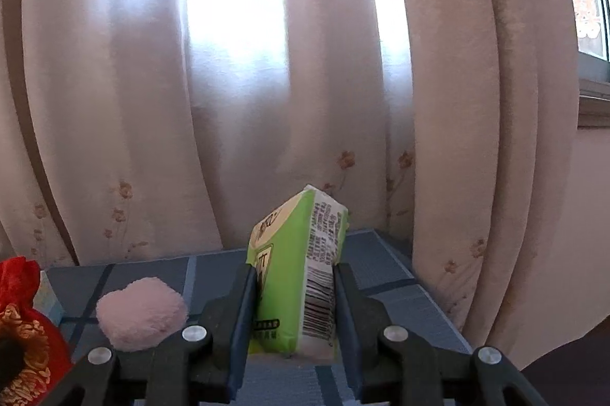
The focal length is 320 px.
Prompt: If the image were rotated 90 degrees clockwise, would the green tissue pack be below or above the pink fluffy puff?
Response: below

Prompt: Sliding the green tissue pack away from the pink fluffy puff? Push it left or right, as the camera sees it?
Response: right

Prompt: If the screen darkens row by row starting at the bottom, which of the green tissue pack or the pink fluffy puff goes dark first?
Response: the pink fluffy puff

Prompt: In a depth map coloured red for near and blue for far, would the green tissue pack be bluer than the pink fluffy puff?
Response: no

Prompt: Would the pink fluffy puff need a longer hook than the green tissue pack to pull it in to the camera?
Response: yes

Prompt: If the image were displayed upside down on a monitor, which of the green tissue pack or the pink fluffy puff would a viewer see further down the screen?
Response: the green tissue pack

